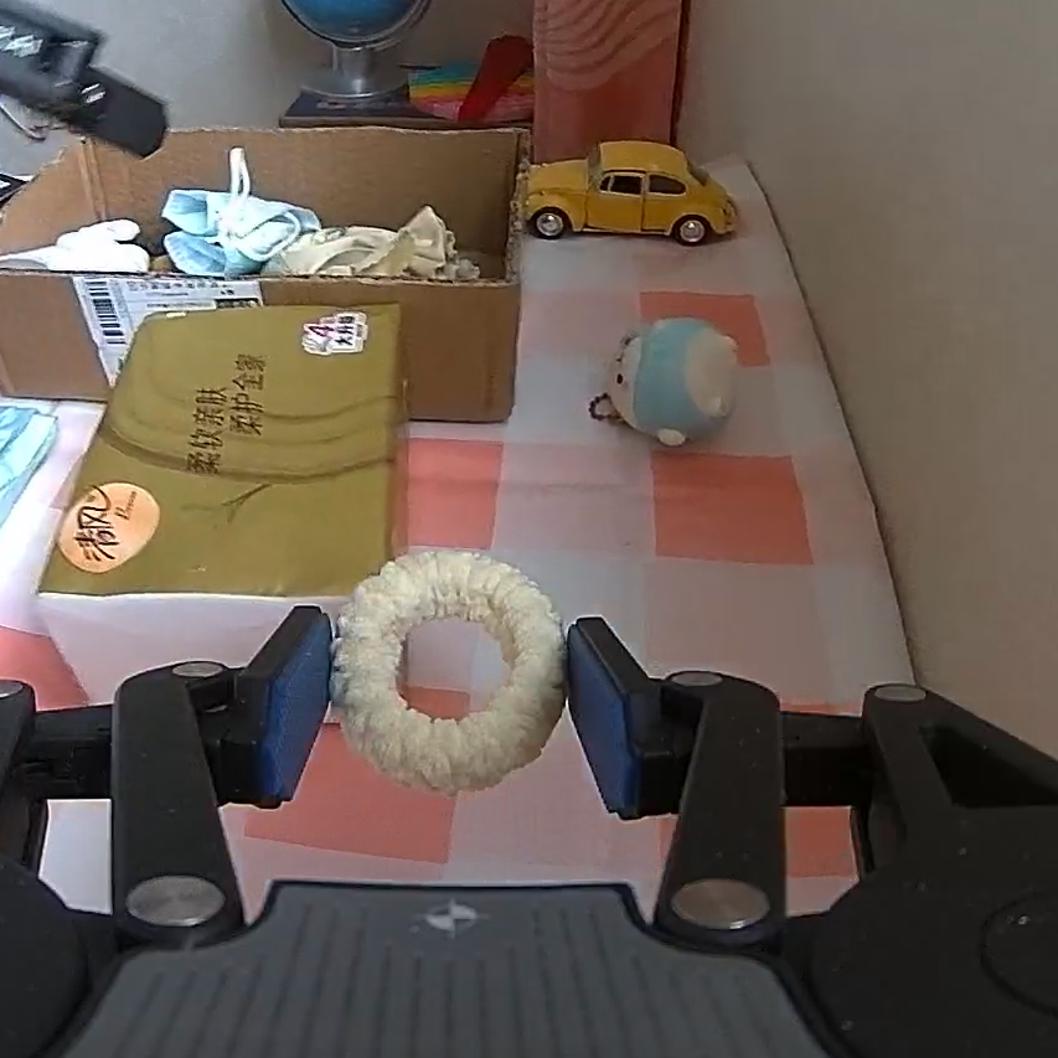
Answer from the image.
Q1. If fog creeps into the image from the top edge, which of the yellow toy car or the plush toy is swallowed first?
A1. the yellow toy car

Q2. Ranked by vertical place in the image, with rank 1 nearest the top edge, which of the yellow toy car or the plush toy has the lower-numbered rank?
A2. the yellow toy car

